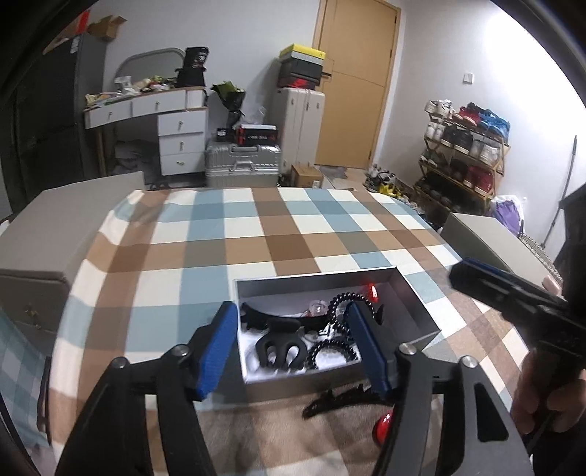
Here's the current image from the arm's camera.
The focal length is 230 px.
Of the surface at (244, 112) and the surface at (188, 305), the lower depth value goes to the surface at (188, 305).
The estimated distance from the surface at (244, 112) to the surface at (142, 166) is 0.97m.
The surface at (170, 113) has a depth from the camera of 1.14m.
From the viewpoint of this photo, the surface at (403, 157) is 1.97m away.
